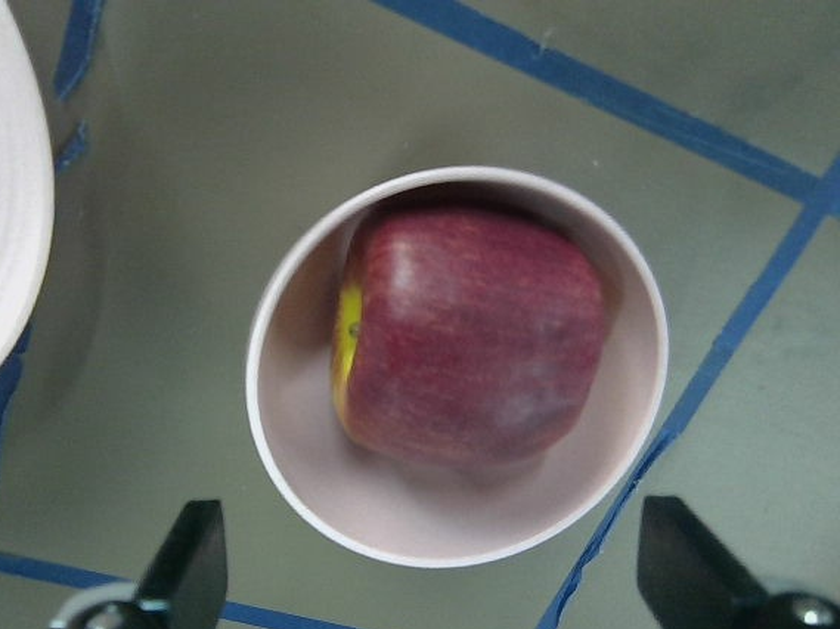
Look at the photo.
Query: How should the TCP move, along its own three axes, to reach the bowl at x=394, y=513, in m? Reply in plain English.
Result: The hand-frame displacement from the fingertips to the bowl at x=394, y=513 is 0.01 metres left, 0.03 metres down and 0.06 metres forward.
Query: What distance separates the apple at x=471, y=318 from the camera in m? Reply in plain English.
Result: Relative to the camera, the apple at x=471, y=318 sits at a depth of 0.18 metres.
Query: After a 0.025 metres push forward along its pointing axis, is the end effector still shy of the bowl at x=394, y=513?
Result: Yes.
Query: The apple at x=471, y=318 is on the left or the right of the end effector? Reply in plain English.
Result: In this image, the apple at x=471, y=318 sits on the gripper's right.
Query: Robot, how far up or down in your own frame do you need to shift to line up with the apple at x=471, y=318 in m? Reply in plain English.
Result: The vertical component of the apple at x=471, y=318's offset from the gripper axis, in the wrist image, is 0.04 metres up.
